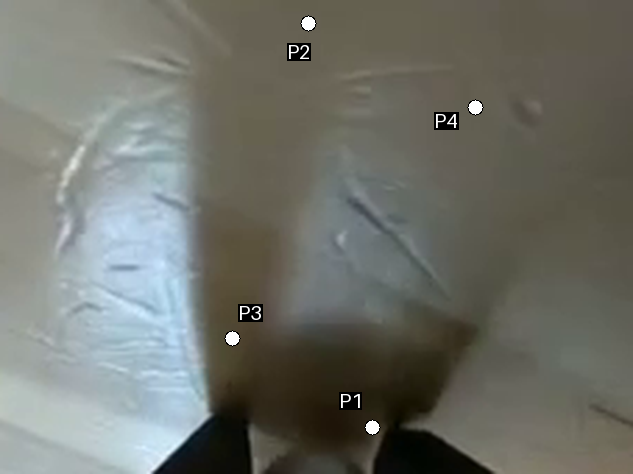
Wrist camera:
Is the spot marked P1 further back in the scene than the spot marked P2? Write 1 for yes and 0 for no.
1
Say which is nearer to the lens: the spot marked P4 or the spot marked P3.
spot marked P4
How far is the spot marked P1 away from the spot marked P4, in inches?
1.9
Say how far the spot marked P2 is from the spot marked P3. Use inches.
1.4
